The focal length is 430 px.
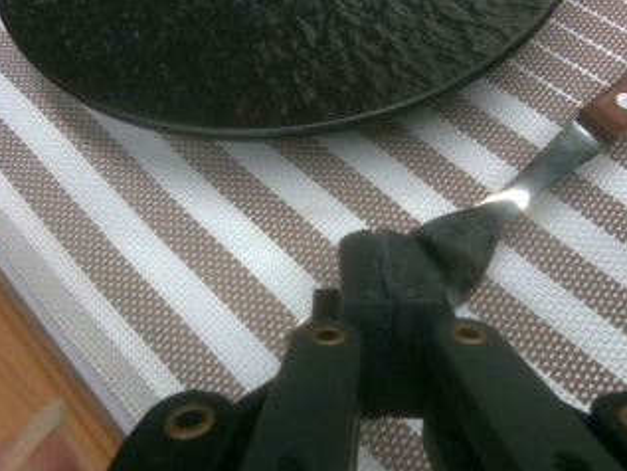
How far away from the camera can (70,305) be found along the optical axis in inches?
5.08

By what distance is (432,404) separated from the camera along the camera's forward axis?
2.72 inches

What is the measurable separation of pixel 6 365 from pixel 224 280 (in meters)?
0.062

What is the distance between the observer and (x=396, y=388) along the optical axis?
0.075 meters

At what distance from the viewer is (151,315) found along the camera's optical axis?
0.126 meters

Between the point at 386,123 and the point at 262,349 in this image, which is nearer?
the point at 262,349

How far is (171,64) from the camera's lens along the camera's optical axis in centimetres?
14.3

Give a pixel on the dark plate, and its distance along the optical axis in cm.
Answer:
(242,58), 14.4 cm

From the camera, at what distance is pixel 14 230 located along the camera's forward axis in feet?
0.460

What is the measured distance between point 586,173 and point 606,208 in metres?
0.013

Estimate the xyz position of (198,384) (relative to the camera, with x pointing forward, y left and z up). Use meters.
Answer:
(0.117, 0.031, -0.040)

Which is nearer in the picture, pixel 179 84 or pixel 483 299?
pixel 483 299

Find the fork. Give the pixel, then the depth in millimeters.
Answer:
(550, 167), 127 millimeters

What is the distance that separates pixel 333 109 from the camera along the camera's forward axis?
0.396 feet

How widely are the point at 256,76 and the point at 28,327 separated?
0.099m

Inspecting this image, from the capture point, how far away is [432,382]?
0.068 m

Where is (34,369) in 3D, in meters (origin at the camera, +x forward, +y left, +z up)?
(0.120, 0.076, -0.036)

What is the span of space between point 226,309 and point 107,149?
0.235 ft
